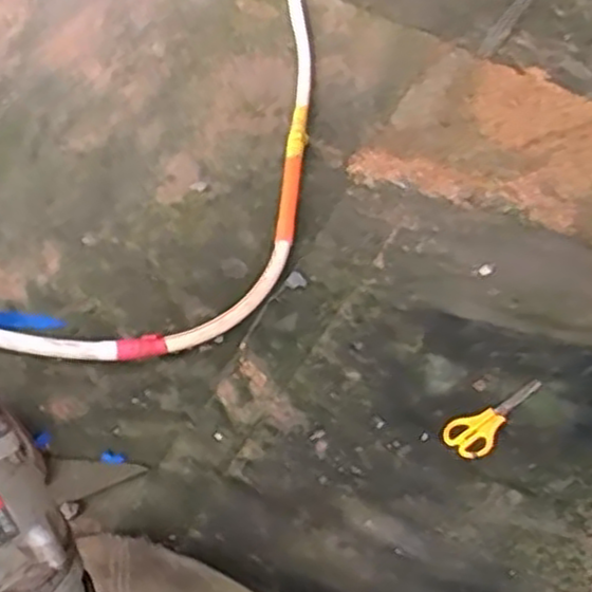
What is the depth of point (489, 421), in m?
0.82
